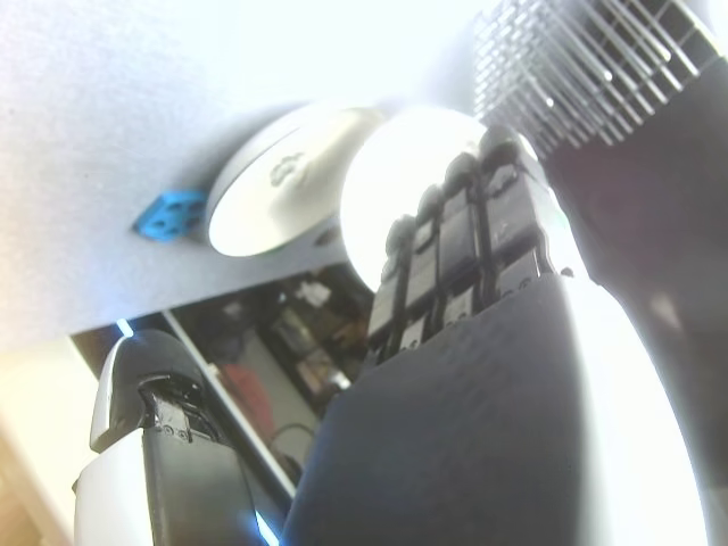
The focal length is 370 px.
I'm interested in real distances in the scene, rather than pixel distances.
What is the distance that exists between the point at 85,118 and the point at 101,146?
0.066 ft

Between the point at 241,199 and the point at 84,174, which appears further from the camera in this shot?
the point at 241,199

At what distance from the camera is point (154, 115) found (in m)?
0.193

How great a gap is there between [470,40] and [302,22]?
0.651ft

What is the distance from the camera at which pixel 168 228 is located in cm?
27.3

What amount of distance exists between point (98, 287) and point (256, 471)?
1.363 feet

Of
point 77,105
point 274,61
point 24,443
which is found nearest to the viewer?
point 77,105

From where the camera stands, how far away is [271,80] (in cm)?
22.6

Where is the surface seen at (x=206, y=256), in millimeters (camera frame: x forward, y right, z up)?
(365, -178, 33)

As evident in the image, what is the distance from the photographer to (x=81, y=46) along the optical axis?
142 mm

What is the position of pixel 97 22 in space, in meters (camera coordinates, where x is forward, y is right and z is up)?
(0.139, -0.112, 0.103)

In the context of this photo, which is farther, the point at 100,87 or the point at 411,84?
the point at 411,84

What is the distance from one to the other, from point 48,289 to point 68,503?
36.7 cm

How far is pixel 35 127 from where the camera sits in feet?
0.516

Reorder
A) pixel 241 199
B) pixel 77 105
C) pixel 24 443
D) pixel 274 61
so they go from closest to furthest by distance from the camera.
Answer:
1. pixel 77 105
2. pixel 274 61
3. pixel 241 199
4. pixel 24 443

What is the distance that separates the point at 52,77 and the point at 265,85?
10.8cm

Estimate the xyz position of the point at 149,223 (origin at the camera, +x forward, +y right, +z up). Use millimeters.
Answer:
(254, -163, 46)

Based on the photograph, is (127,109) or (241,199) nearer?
(127,109)

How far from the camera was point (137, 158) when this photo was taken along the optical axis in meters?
0.209

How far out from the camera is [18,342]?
0.921 feet

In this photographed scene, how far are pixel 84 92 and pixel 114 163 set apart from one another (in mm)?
49

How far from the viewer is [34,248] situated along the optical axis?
0.704 feet

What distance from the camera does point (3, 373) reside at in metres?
0.449
